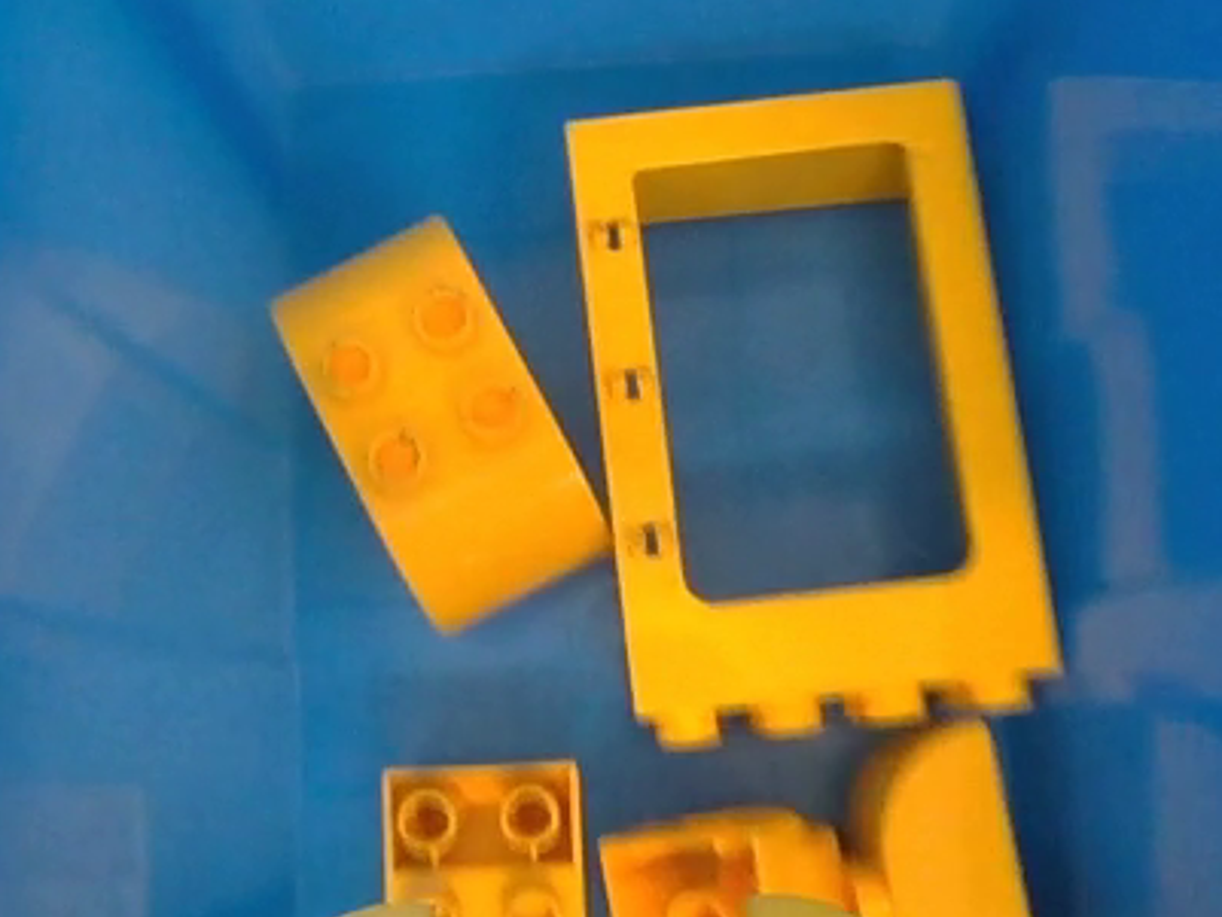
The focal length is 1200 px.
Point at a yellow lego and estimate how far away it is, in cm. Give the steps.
Position in the image: (461, 461)
Opposite edges: (355, 260), (527, 593)
Size in the image = sqrt((527 - 355)^2 + (593 - 260)^2) = 375 px
Actual size ≈ 5.9 cm
Distance = focal length * actual size / size in the image = 1200 * 5.9 / 375 = 18.9 cm
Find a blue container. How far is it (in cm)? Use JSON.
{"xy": [202, 35], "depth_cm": 17.9}
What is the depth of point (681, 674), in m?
0.179
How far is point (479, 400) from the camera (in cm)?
18.1
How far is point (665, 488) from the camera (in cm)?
18.4
